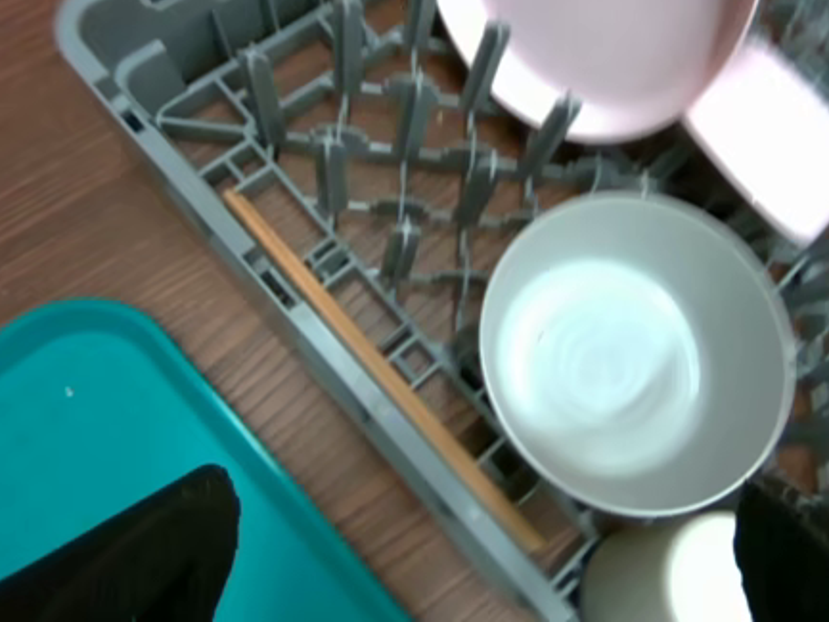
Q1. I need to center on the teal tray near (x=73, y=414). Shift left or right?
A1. Pretty sure it's left.

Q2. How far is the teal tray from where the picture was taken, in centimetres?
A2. Around 30.6 cm.

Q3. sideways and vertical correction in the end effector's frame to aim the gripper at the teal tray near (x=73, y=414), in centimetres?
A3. Move 20.6 cm to the left and 12.3 cm down.

